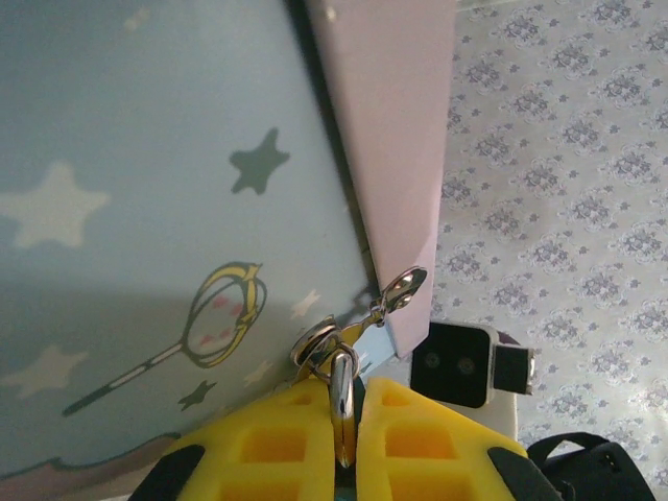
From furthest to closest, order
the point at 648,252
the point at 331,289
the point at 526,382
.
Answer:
1. the point at 648,252
2. the point at 526,382
3. the point at 331,289

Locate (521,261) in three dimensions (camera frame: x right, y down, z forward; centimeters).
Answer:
(28.1, 1.6, 62.9)

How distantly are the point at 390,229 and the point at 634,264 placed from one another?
670mm

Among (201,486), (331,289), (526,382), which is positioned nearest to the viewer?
(201,486)

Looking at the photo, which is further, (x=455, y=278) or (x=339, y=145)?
(x=455, y=278)

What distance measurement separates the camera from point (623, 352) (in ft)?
1.993

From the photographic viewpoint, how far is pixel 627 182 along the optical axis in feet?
1.994

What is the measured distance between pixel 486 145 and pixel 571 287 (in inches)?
9.95

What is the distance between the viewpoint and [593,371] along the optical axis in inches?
24.15

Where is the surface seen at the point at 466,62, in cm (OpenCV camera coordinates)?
(20.0, -29.8, 64.1)

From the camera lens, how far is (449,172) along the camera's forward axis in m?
0.644

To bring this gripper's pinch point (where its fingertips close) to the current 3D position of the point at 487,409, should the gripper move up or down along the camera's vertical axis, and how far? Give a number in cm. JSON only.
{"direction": "down", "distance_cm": 4.7}

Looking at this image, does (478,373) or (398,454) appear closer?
(398,454)

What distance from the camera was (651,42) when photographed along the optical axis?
0.604 m

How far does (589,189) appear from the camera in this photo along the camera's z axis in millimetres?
615

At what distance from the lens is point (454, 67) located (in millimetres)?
664

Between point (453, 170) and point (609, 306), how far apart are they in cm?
31.1

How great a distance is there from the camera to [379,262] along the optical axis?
0.098 metres

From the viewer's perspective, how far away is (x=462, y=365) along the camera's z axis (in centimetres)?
21.4

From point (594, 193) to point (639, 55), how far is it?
215 millimetres

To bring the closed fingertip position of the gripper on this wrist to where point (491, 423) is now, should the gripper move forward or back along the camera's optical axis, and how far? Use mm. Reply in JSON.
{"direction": "forward", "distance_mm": 114}

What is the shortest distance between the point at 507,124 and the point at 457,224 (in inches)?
6.82

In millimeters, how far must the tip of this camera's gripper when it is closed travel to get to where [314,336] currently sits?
17

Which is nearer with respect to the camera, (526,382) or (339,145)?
(339,145)

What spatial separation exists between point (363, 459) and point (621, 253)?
27.21 inches

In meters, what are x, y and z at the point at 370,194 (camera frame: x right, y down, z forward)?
(0.006, -0.011, 0.080)

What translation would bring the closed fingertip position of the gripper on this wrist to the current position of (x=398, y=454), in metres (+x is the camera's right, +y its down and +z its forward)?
(0.009, 0.001, -0.021)
